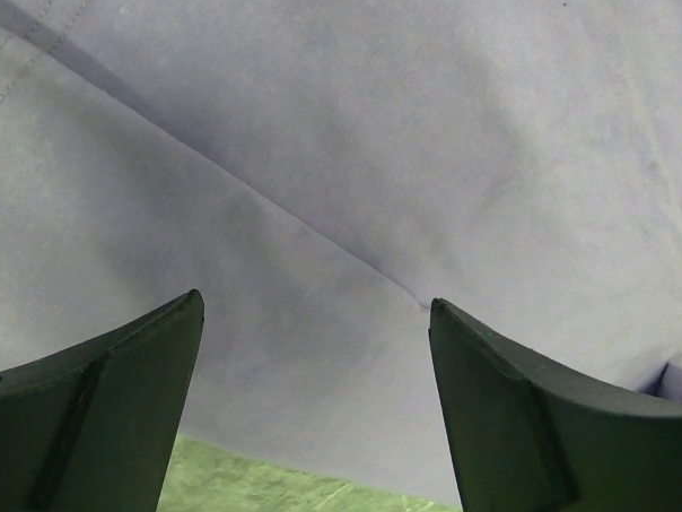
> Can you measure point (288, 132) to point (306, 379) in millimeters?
Somewhere around 120 mm.
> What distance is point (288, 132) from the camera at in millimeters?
Estimated at 161 mm.
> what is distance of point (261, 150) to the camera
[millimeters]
Around 160 mm.
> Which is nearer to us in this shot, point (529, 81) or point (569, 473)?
Point (569, 473) is in front.
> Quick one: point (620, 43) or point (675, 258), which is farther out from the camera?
Point (675, 258) is deeper.
